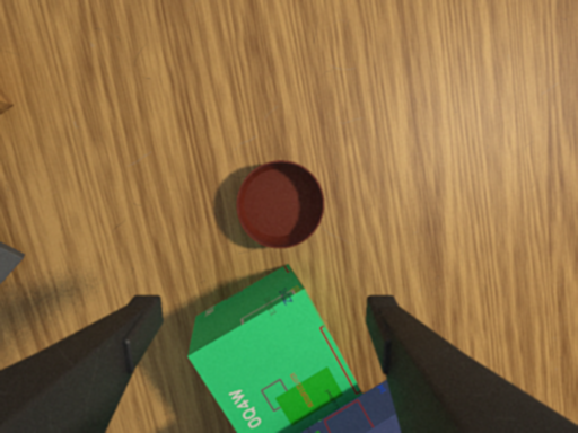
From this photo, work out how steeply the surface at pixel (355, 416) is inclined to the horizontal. about 60°
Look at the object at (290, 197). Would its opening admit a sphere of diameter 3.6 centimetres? yes
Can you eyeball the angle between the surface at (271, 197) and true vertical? about 90°
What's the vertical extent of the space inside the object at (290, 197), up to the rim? about 1.8 centimetres
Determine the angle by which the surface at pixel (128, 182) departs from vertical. about 90°
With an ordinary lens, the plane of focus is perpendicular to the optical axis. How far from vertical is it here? about 78°
